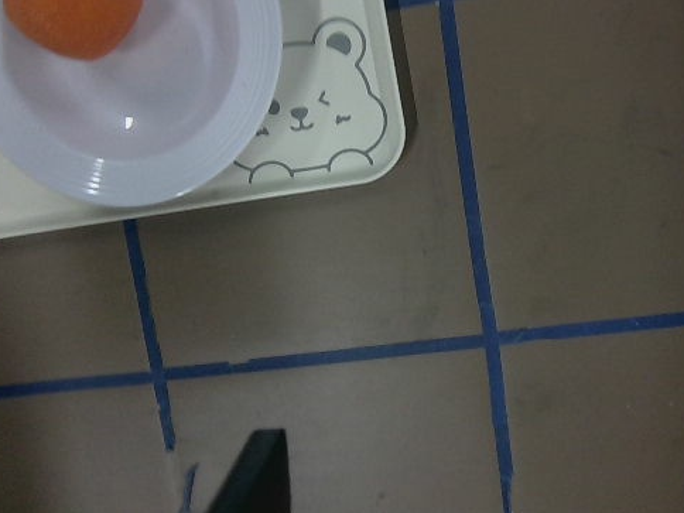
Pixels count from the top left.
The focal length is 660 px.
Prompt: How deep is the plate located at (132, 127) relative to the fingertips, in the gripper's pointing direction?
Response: Estimated 303 mm.

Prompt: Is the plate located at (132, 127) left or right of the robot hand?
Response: Confirmed: left.

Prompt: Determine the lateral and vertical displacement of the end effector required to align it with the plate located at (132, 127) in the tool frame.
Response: Shift 222 mm to the left and 76 mm up.

